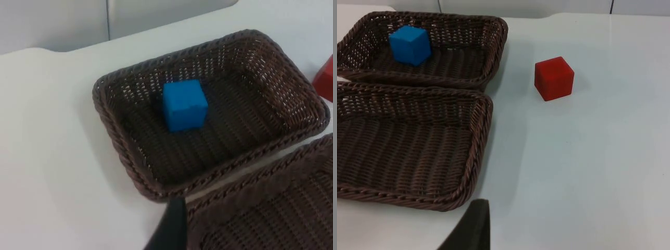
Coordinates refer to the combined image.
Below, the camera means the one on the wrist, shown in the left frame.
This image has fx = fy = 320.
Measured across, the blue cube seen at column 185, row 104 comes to 6.0 centimeters.
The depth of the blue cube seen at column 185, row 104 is 41.9 centimeters.
